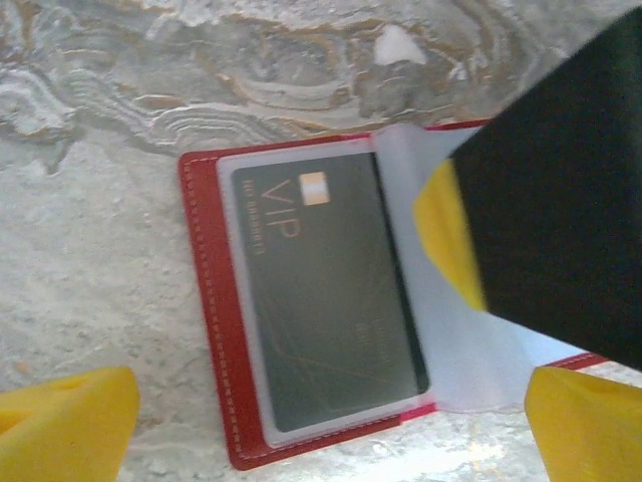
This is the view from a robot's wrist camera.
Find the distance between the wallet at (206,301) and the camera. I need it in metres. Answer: 0.129 m
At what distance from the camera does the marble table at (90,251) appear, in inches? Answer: 5.0 in
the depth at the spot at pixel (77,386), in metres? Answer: 0.079 m
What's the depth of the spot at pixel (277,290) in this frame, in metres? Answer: 0.132 m
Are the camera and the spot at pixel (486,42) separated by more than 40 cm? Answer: no
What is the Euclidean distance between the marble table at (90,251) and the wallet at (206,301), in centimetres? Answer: 4.1 cm
